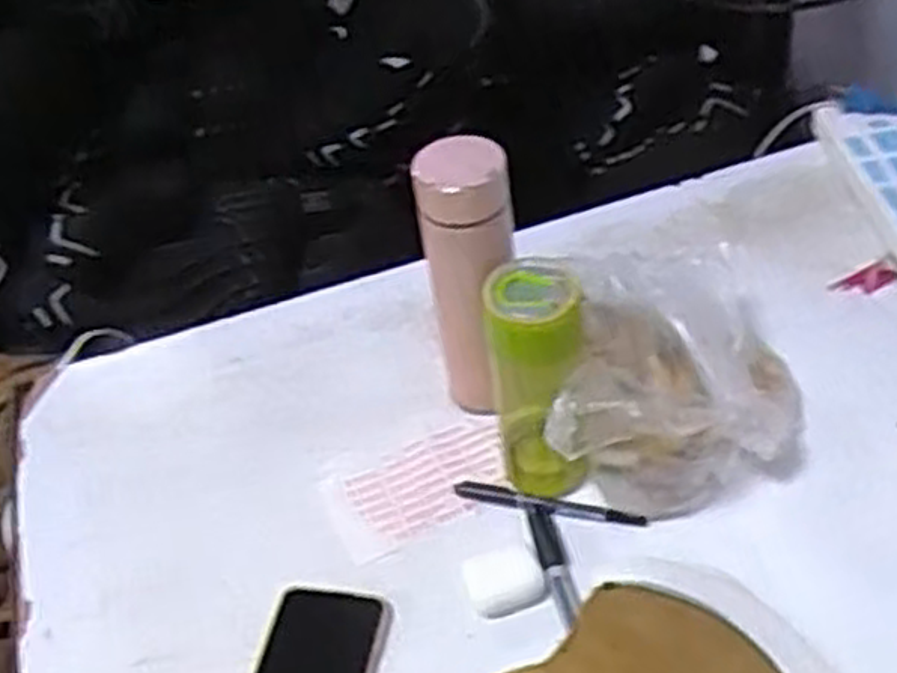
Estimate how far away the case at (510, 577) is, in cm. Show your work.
Edges: (468, 595), (542, 570)
True size ≈ 5.4 cm
Size in the image = √((542 − 468)² + (595 − 570)²) = 78 px
Focal length ≈ 1060 px
Distance from the camera = focal length × true size / size in the image = 1060 × 5.4 / 78 = 73.4 cm
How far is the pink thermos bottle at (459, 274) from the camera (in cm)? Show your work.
Edges: (455, 136), (489, 415)
True size ≈ 21.2 cm
Size in the image = √((489 − 455)² + (415 − 136)²) = 281 px
Distance from the camera = focal length × true size / size in the image = 1060 × 21.2 / 281 = 80.0 cm
